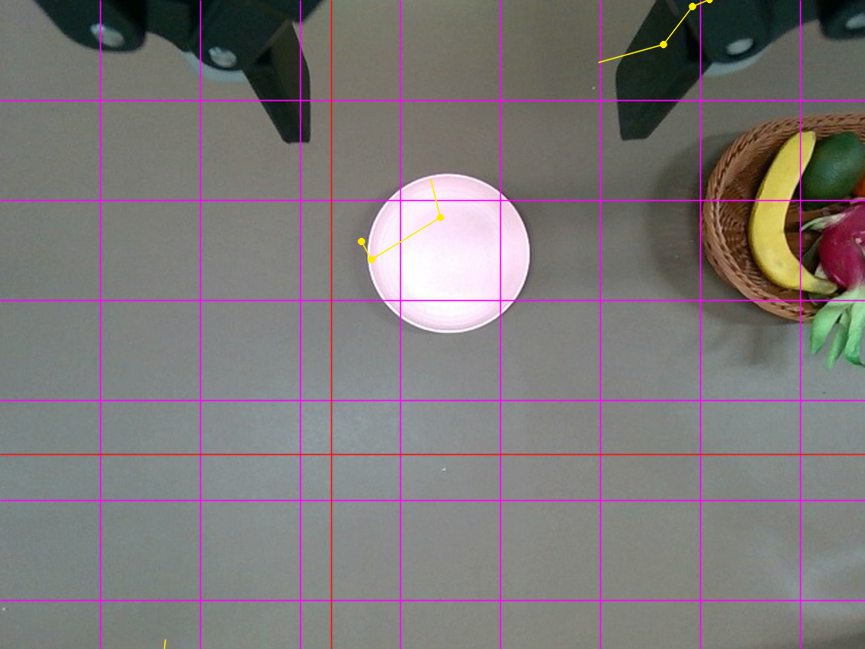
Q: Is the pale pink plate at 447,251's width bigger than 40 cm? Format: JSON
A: {"result": false}
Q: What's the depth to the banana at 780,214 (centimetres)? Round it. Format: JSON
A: {"result_cm": 61}
